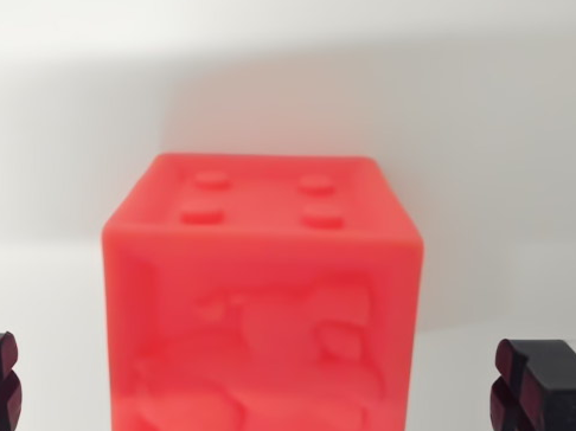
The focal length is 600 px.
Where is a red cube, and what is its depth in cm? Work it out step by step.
Position in the image: (263, 274)
Edges: (108, 314), (415, 314)
Apparent size = 415 - 108 = 307 px
Real size ≈ 5.3 cm
Depth = focal length · real size / apparent size = 600 · 5.3 / 307 = 10.4 cm
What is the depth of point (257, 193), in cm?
12.2
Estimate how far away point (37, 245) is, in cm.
15.5
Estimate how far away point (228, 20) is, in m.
0.138
